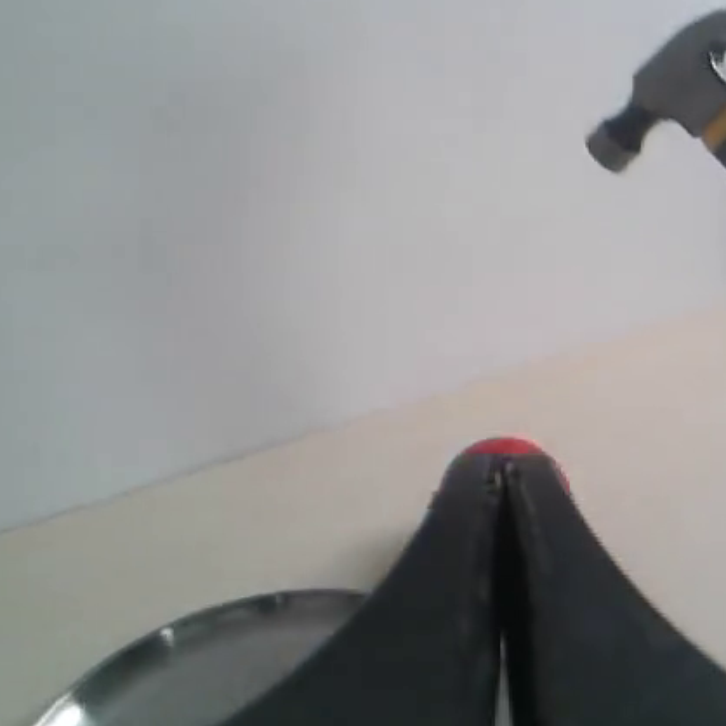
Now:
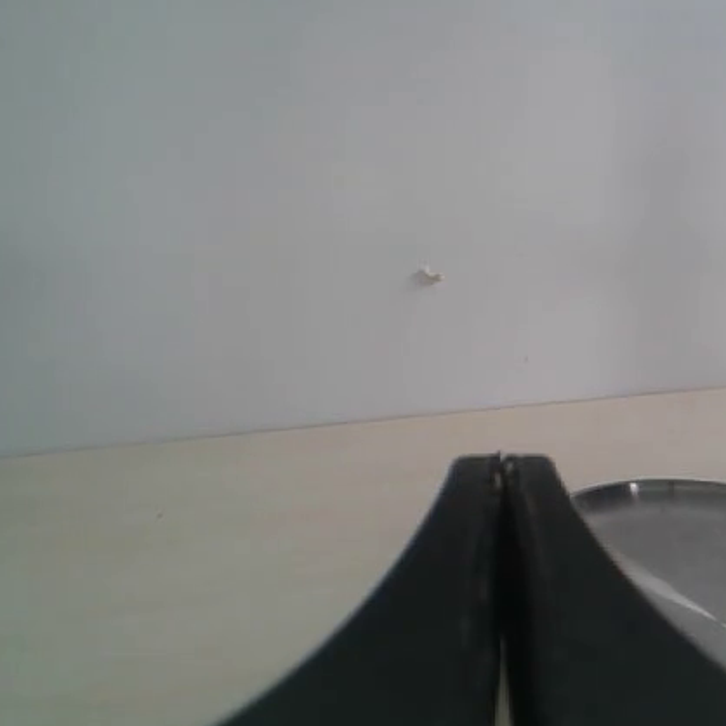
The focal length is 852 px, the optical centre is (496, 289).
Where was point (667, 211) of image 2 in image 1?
[203, 241]
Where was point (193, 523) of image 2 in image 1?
out of view
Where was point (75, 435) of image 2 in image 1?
out of view
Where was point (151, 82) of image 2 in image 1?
out of view
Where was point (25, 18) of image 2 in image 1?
out of view
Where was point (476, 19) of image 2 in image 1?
out of view
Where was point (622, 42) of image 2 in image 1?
[104, 43]
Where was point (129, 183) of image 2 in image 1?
out of view
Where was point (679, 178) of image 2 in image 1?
[212, 201]
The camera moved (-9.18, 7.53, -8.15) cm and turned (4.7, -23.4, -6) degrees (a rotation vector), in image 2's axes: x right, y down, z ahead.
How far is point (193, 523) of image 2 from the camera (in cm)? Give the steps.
Same point in image 1: out of view, so can't triangulate
Depth by eye ≈ 56.2 cm
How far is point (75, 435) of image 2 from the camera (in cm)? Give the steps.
Same point in image 1: out of view, so can't triangulate
Depth by eye ≈ 65.5 cm
